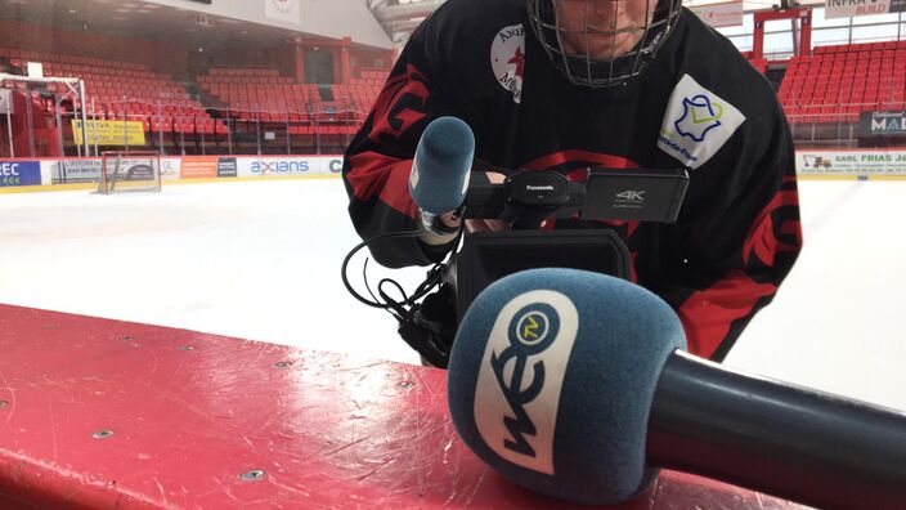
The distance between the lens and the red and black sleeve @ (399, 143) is 5.0ft.
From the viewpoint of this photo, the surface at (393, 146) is 5.0ft away.
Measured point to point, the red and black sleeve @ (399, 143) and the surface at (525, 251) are 1.4ft apart.
